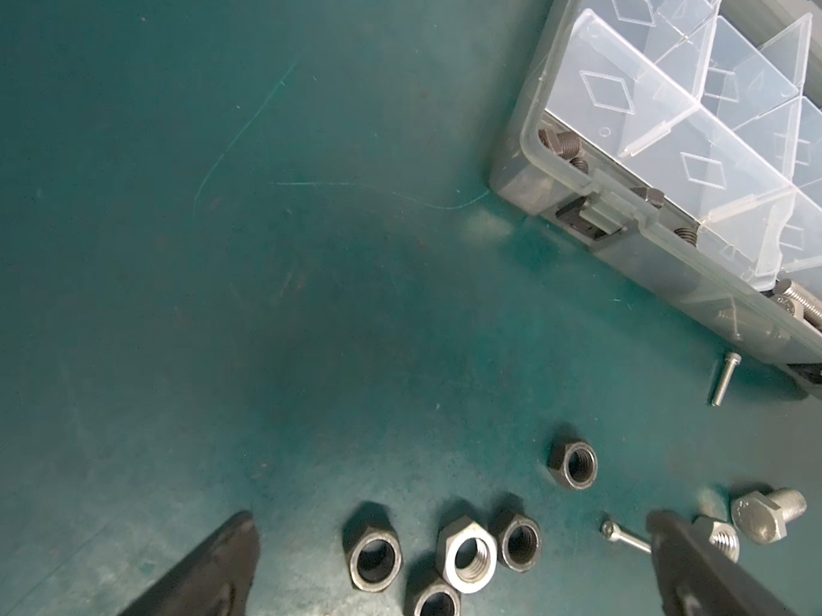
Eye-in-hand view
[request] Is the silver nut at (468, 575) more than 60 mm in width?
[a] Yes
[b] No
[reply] b
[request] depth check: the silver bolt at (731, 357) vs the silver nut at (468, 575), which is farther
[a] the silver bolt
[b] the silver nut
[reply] a
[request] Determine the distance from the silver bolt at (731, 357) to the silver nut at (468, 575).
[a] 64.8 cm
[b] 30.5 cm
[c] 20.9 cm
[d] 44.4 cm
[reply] c
